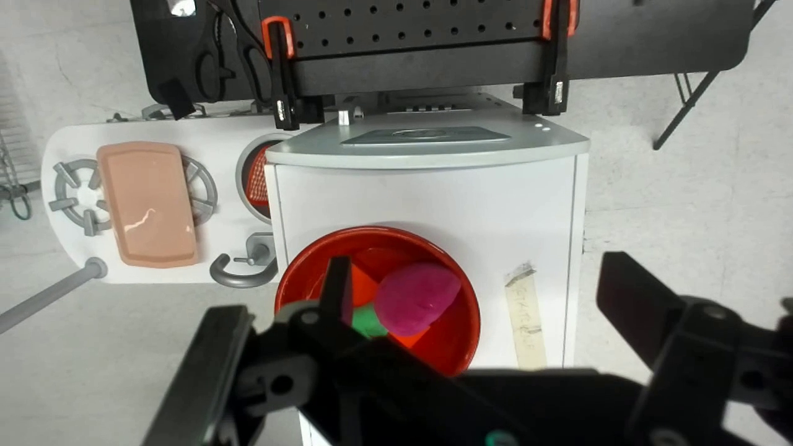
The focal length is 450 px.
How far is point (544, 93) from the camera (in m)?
0.430
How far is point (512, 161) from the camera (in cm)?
31.4
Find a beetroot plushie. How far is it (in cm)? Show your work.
Pixel: (418, 298)
Endpoints: (382, 325), (445, 266)
Size in pixels = √((445 - 382)² + (325 - 266)²) = 86 px
Physical size ≈ 6.6 cm
Depth = focal length · physical size / size in pixels = 450 · 6.6 / 86 = 34.5 cm
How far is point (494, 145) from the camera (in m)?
0.332
